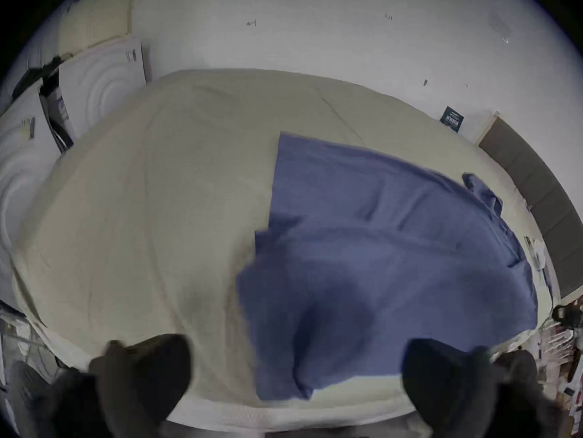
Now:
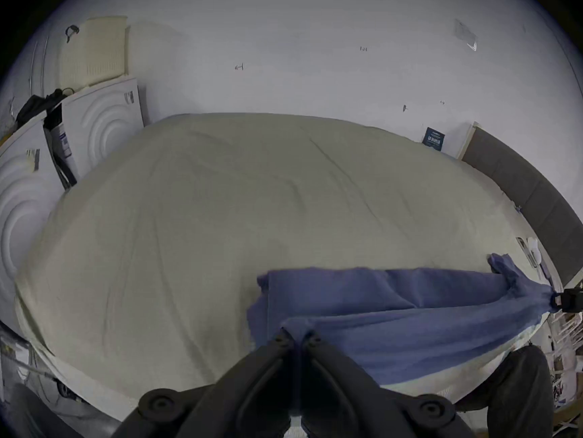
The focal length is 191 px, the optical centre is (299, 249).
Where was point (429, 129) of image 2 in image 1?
[448, 108]
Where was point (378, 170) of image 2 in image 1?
[394, 139]
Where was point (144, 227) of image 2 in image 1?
[135, 184]
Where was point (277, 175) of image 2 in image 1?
[283, 132]
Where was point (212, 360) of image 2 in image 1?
[195, 333]
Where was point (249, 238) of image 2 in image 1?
[246, 196]
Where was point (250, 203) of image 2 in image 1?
[251, 158]
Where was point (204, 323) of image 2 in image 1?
[190, 291]
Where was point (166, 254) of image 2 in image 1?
[155, 212]
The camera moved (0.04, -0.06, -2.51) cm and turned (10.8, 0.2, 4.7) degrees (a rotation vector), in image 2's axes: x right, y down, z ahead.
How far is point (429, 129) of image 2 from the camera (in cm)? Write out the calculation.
In image 1: (448, 108)
Lens distortion: too large to triangulate
Depth by eye ≈ 92.5 cm
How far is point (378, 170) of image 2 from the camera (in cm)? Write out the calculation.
In image 1: (394, 139)
Lens distortion: too large to triangulate
Depth by eye ≈ 43.8 cm
